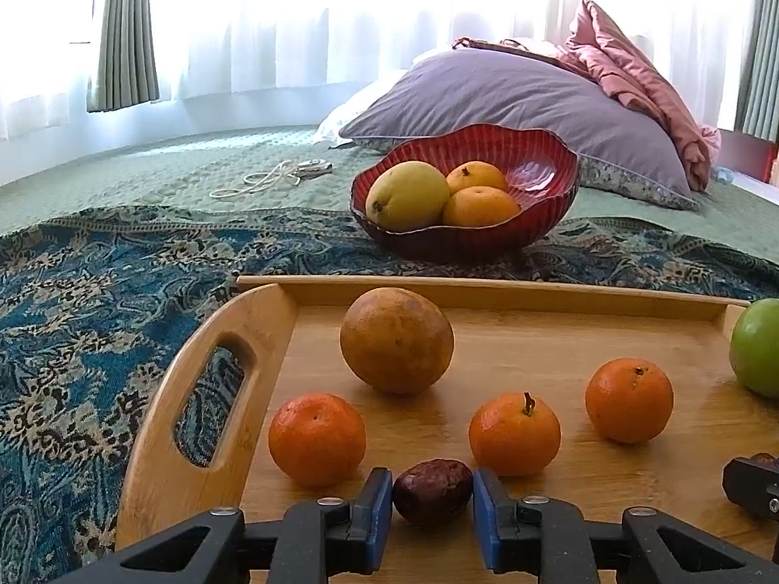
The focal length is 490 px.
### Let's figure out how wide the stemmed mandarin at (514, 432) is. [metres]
roughly 0.036 metres

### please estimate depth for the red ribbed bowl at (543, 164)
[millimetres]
Roughly 450 millimetres.

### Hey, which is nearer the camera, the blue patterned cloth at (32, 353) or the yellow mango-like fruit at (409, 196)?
The blue patterned cloth is nearer.

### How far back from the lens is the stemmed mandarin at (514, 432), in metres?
0.177 metres from the camera.

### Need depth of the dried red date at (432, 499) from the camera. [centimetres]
Approximately 15.1 centimetres.

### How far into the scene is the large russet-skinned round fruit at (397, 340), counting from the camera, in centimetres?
It's roughly 20.6 centimetres from the lens.

